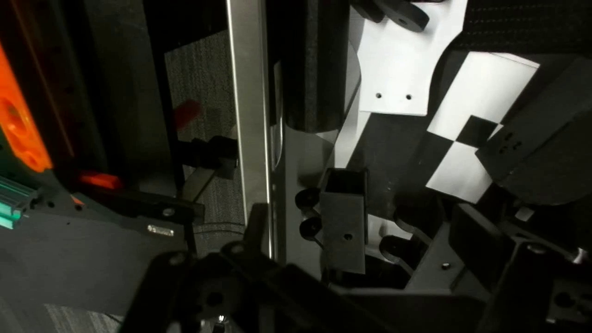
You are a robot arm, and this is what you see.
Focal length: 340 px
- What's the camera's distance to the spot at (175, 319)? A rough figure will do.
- About 85mm.
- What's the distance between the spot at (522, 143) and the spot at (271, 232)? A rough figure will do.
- 161mm
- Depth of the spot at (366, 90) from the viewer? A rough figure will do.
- About 211mm.
